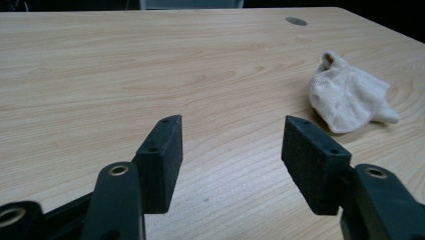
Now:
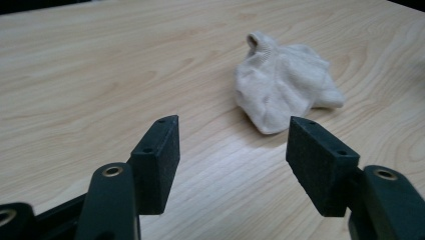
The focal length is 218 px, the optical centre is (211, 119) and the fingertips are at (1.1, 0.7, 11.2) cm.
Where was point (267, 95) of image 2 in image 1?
[338, 101]
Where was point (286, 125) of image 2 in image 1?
[351, 128]
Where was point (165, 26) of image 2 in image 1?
[236, 38]
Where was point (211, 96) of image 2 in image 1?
[283, 98]
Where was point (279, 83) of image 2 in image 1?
[348, 94]
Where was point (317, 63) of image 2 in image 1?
[379, 84]
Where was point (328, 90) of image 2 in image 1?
[384, 108]
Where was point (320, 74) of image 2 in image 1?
[382, 93]
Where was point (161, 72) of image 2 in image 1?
[239, 73]
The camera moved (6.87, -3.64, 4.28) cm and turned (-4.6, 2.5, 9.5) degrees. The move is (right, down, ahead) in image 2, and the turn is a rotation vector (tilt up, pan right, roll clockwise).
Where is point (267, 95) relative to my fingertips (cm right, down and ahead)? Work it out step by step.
In image 1: (338, 101)
Lens distortion: small
Corrected for the turn = (338, 101) rotated by (4.6, -2.5, -9.5) degrees = (321, 64)
Parallax in x = 321 − 267 = 54 px
Pixels from centre = 321 − 211 = 110 px
Depth = (focal length × move right − pixels from centre × move ahead) / parallax = (218 × 6.87 − 110 × 4.28) / 54 = (1497.66 − 470.8) / 54 = 1026.86 / 54 = 19.0 cm
Right of the camera = (x − centre x) × depth / focal length = (267 − 211) × 19.0 / 218 = 4.9 cm
Down from the camera = (y − centre y) × depth / focal length = (95 − 119) × 19.0 / 218 = -2.1 cm
From the fingertips = (right, down, depth) − fingertips = (4.9, -2.1, 19.0) − (1.1, 0.7, 11.2) = (3.8, -2.8, 7.8) cm
Would closing now pinch that exact spot? no
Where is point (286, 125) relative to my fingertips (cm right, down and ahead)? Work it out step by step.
In image 1: (351, 128)
Lens distortion: small
Corrected for the turn = (351, 128) rotated by (4.6, -2.5, -9.5) degrees = (337, 89)
Parallax in x = 337 − 286 = 51 px
Pixels from centre = 337 − 211 = 126 px
Depth = (focal length × move right − pixels from centre × move ahead) / parallax = (218 × 6.87 − 126 × 4.28) / 51 = (1497.66 − 539.28) / 51 = 958.38 / 51 = 18.8 cm
Right of the camera = (x − centre x) × depth / focal length = (286 − 211) × 18.8 / 218 = 6.5 cm
Down from the camera = (y − centre y) × depth / focal length = (125 − 119) × 18.8 / 218 = 0.5 cm
From the fingertips = (right, down, depth) − fingertips = (6.5, 0.5, 18.8) − (1.1, 0.7, 11.2) = (5.4, -0.2, 7.6) cm
Would closing now pinch that exact spot? no
